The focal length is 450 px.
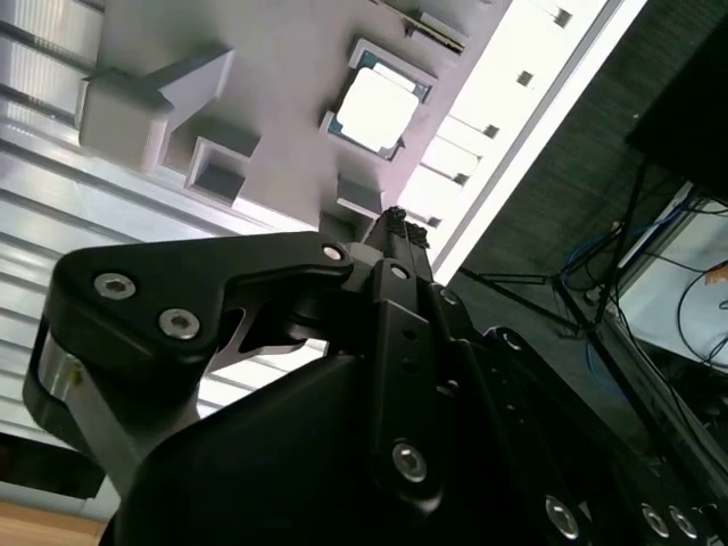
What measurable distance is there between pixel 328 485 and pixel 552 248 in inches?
55.87

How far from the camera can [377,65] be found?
0.907 feet

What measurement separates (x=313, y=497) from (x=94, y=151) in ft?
0.557

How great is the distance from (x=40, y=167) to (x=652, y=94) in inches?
50.67

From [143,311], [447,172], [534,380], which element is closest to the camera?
[143,311]

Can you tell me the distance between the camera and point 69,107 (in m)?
0.304

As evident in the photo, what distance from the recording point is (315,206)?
0.342 meters

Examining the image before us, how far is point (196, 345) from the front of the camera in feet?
0.233

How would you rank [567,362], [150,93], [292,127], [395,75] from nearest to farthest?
[150,93] < [395,75] < [292,127] < [567,362]

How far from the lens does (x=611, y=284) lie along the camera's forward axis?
3.568 ft

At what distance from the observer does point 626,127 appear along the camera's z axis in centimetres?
115.2

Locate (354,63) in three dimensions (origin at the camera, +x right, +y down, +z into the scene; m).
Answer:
(-0.005, -0.128, 0.276)

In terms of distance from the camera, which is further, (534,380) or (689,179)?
(689,179)

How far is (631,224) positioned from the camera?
123.7 cm

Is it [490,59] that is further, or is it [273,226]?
[273,226]

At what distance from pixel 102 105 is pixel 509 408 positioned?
0.561 ft

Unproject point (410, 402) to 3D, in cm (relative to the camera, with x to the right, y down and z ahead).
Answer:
(0.8, 2.2, 7.5)

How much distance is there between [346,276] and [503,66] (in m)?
0.249

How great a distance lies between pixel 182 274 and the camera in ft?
0.274

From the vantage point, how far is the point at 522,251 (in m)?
1.357

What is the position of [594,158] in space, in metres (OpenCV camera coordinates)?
(0.621, -0.300, 1.198)

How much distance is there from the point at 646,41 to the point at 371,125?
3.568ft

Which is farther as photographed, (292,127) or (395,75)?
(292,127)
